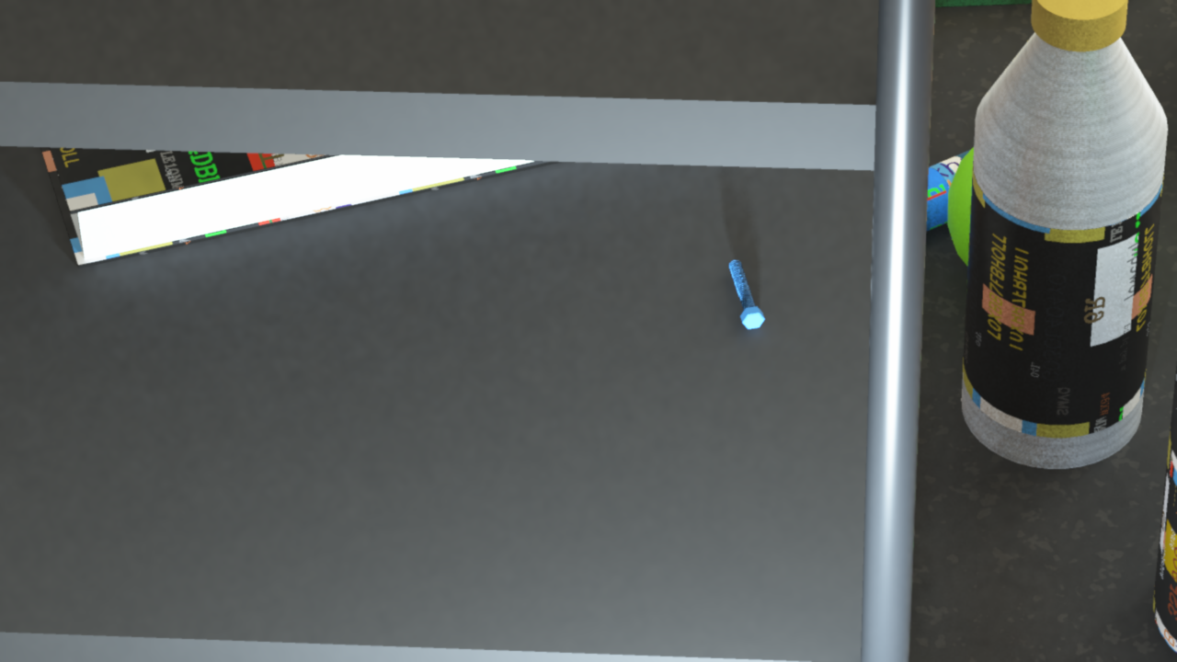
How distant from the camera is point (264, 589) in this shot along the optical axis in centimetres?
92.2

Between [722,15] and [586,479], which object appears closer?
[722,15]

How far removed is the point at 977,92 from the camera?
1558mm

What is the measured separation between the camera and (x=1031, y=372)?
1.38m

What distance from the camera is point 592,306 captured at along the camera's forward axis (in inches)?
38.85

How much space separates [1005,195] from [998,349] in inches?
2.70

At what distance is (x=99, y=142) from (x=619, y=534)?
178 mm

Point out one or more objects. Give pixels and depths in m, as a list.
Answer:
- bottle (1063, 243): 1.341 m

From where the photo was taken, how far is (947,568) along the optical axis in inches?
54.33

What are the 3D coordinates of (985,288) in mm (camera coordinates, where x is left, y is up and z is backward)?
(-132, 14, -1375)

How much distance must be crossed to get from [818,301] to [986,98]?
0.38 metres

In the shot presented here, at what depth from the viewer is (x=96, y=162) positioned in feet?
3.29

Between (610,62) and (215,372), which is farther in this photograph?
(215,372)

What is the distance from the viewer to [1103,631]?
1.36m

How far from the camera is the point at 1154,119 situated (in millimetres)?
1335

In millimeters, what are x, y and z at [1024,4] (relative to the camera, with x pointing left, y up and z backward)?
(-168, 126, -1595)

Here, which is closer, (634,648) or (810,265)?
(634,648)

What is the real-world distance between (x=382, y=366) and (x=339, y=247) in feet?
0.14
